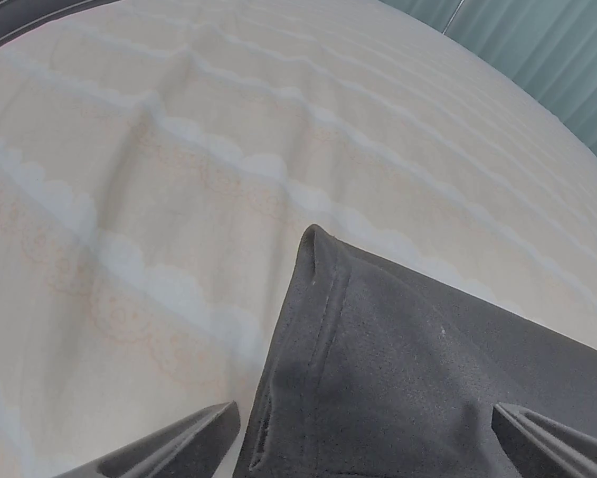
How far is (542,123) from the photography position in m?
0.50

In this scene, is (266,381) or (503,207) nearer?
(266,381)

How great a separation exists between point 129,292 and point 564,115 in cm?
173.8

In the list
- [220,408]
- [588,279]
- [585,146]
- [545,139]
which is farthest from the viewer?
[585,146]

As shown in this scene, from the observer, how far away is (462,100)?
1.074 ft

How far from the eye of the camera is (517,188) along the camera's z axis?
22.0 cm

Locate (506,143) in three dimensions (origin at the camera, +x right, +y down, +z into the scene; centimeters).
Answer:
(26.1, -13.6, 28.6)

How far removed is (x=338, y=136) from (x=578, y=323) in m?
0.23

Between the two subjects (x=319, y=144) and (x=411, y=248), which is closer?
(x=411, y=248)

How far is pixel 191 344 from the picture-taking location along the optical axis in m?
0.09

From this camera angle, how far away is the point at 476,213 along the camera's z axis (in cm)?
17.3

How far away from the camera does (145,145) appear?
14.0cm

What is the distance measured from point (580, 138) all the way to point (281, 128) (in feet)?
5.62

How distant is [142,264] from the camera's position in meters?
0.10

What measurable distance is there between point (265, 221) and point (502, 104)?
570 millimetres

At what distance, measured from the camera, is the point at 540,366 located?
10.1 centimetres

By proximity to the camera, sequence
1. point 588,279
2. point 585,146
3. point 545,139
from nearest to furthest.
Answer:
point 588,279, point 545,139, point 585,146

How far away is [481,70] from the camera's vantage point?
23.94 inches

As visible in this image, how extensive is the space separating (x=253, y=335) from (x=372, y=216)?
0.09 m

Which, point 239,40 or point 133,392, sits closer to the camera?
point 133,392

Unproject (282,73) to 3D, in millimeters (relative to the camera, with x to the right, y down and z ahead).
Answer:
(-19, -140, 222)

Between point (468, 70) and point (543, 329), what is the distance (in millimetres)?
655

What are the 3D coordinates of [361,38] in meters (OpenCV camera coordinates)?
(0.080, -0.314, 0.374)
